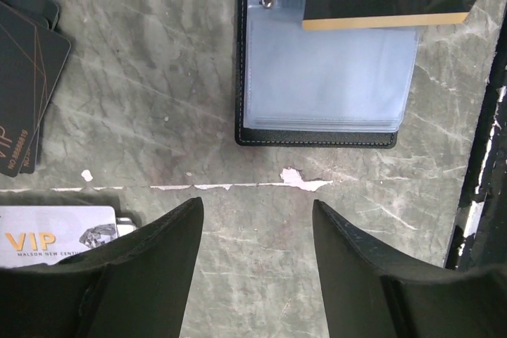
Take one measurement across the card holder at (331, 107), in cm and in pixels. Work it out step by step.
Real size: about 10.4 cm
Opposite edges: (235, 72), (410, 75)
Apparent size = sqrt((410 - 235)^2 + (75 - 72)^2) = 175 px
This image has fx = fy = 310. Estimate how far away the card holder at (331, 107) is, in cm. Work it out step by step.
Distance = focal length * real size / apparent size = 310 * 10.4 / 175 = 18.4 cm
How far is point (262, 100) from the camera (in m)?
0.173
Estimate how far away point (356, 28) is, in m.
0.166
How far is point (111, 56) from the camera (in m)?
0.166
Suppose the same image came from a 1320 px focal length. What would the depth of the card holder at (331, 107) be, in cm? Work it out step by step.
Distance = focal length * real size / apparent size = 1320 * 10.4 / 175 = 78.4 cm
